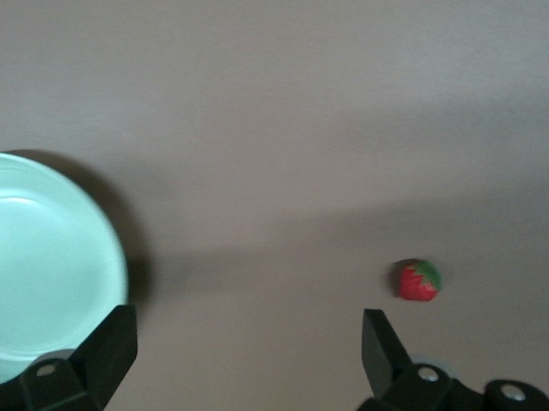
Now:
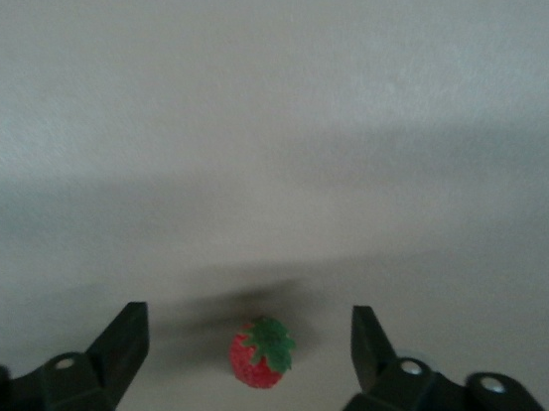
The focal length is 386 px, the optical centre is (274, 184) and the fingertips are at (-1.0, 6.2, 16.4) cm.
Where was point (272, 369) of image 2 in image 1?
[434, 289]
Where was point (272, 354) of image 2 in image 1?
[434, 280]
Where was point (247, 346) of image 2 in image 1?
[417, 275]
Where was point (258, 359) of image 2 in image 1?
[428, 282]
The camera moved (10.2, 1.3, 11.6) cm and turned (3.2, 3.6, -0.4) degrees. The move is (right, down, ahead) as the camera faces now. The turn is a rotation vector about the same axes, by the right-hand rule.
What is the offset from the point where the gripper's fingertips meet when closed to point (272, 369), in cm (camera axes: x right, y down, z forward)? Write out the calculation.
In image 1: (434, 289)
Lens distortion: small
Without the rotation = (434, 289) rotated by (-3.2, -3.6, 0.4) degrees = (408, 311)
Parallax in x = 408 - 272 = 136 px
Pixels from centre = 408 - 274 = 134 px
Depth = (focal length * move right - pixels from centre * move ahead) / parallax = (386 * 10.2 - 134 * 11.6) / 136 = (3937.2 - 1554.4) / 136 = 2382.8 / 136 = 17.5 cm
Right of the camera = (x - centre x) * depth / focal length = (272 - 274) * 17.5 / 386 = -0.1 cm
Down from the camera = (y - centre y) * depth / focal length = (369 - 184) * 17.5 / 386 = 8.4 cm
From the fingertips = (right, down, depth) - fingertips = (-0.1, 8.4, 17.5) - (-1.0, 6.2, 16.4) = (0.9, 2.2, 1.1) cm
Between the fingers? no
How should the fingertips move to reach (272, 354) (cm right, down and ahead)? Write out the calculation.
In image 1: (434, 280)
Lens distortion: small
Without the rotation = (434, 280) rotated by (-3.2, -3.6, 0.4) degrees = (408, 302)
Parallax in x = 408 - 272 = 136 px
Pixels from centre = 408 - 274 = 134 px
Depth = (focal length * move right - pixels from centre * move ahead) / parallax = (386 * 10.2 - 134 * 11.6) / 136 = (3937.2 - 1554.4) / 136 = 2382.8 / 136 = 17.5 cm
Right of the camera = (x - centre x) * depth / focal length = (272 - 274) * 17.5 / 386 = -0.1 cm
Down from the camera = (y - centre y) * depth / focal length = (354 - 184) * 17.5 / 386 = 7.7 cm
From the fingertips = (right, down, depth) - fingertips = (-0.1, 7.7, 17.5) - (-1.0, 6.2, 16.4) = (0.9, 1.5, 1.1) cm
Between the fingers? maybe
